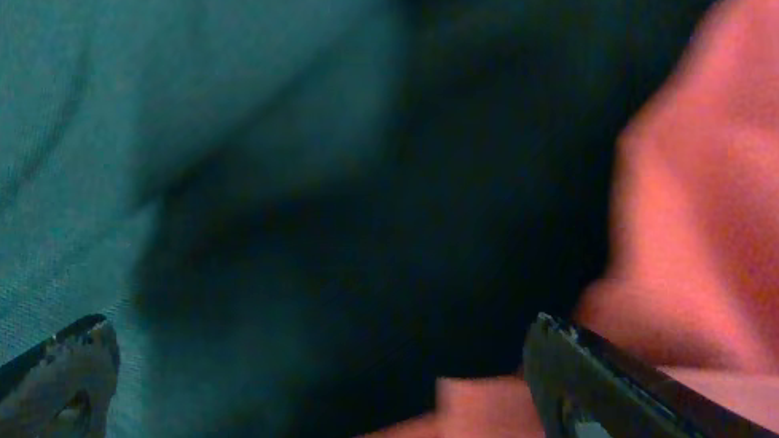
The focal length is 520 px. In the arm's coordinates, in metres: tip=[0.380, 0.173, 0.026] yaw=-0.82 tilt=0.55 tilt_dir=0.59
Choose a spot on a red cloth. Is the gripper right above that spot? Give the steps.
Red cloth: at (708, 300)
Where the gripper would land: (308, 310)
Gap right in the image ≈ 0.082 m
Gap up in the image ≈ 0.006 m
Image right, in the arm's axes = (cos(yaw), sin(yaw)) = (cos(-0.82), sin(-0.82)) = (0.682, -0.731)
Image up, in the arm's axes = (-sin(yaw), cos(yaw)) = (0.731, 0.682)
Move = gap right × image right + gap up × image up = 0.082 × (0.682, -0.731) + 0.006 × (0.731, 0.682) = (0.060, -0.056) m
Target = tip + move = (0.380, 0.173) + (0.060, -0.056) = (0.440, 0.117) m
Distance to move = √(0.060² + (-0.056)²) = 0.082 m
Lined up (within 0.02 m)? 0.082 ≥ 0.02, so no
